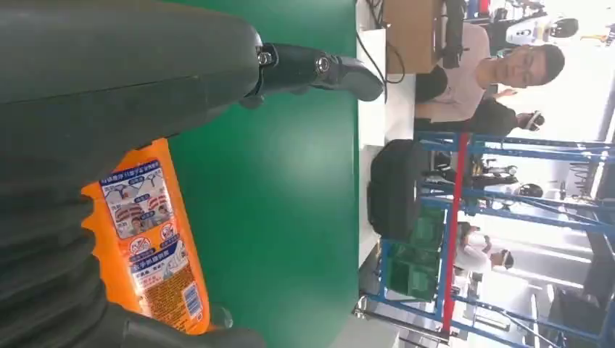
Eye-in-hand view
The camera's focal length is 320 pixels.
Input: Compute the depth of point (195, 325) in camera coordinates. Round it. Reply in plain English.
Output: The distance from the camera to point (195, 325) is 29 cm.
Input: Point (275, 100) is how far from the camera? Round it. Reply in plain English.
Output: Point (275, 100) sits 45 cm from the camera.
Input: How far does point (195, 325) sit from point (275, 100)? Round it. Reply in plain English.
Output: In the real scene, point (275, 100) and point (195, 325) are separated by 30 cm, point to point.
